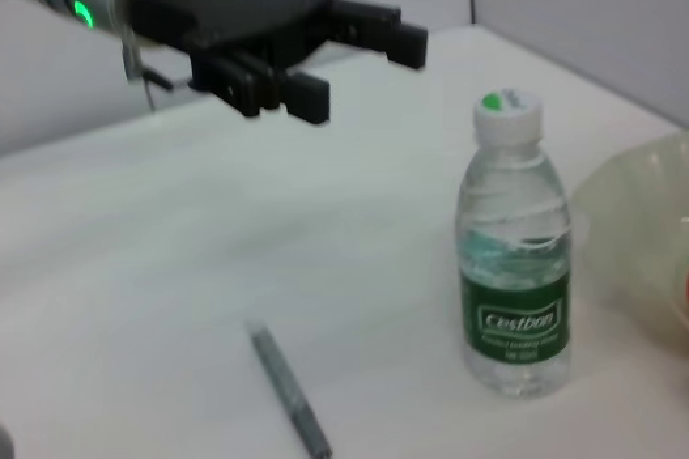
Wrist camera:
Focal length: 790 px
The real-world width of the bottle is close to 6 cm.
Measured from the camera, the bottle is 40 cm away.
